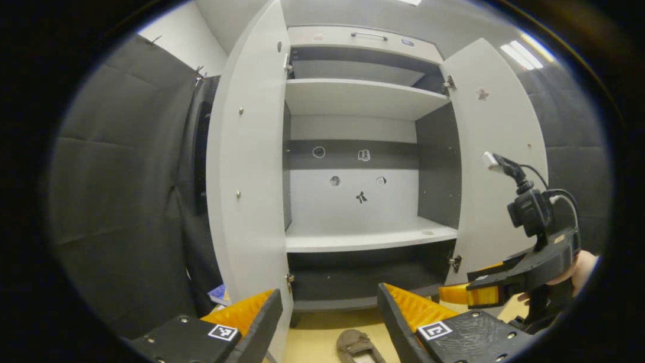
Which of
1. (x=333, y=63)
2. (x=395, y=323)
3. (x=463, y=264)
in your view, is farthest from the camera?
(x=333, y=63)

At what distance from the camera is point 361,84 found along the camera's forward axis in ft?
1.42

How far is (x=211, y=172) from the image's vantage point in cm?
14.9

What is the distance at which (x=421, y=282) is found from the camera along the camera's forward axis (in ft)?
1.39

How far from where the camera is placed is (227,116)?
0.16m

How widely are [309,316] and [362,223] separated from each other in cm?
41.7

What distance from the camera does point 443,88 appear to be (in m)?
0.43

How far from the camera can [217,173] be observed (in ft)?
0.49

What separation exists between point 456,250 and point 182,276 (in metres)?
1.31

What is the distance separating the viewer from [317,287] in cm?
45.6

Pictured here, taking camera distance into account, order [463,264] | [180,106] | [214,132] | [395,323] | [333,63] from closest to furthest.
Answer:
1. [395,323]
2. [214,132]
3. [463,264]
4. [333,63]
5. [180,106]

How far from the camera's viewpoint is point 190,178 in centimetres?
91.8

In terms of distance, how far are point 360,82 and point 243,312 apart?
54.4cm

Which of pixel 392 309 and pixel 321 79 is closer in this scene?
pixel 392 309

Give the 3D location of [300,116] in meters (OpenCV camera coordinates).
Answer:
(-0.085, -0.281, 0.672)

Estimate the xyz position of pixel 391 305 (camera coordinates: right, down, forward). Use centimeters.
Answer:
(4.8, 9.6, 9.7)

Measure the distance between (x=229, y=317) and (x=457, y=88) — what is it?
0.67 m

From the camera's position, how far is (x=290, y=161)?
26.34 inches

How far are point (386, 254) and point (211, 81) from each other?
155.0 cm

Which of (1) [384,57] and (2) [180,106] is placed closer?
(1) [384,57]

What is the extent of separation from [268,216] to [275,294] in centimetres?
18.6

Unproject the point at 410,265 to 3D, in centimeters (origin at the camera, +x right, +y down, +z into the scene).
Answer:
(30.9, 33.0, 54.6)

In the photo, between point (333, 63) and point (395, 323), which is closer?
point (395, 323)
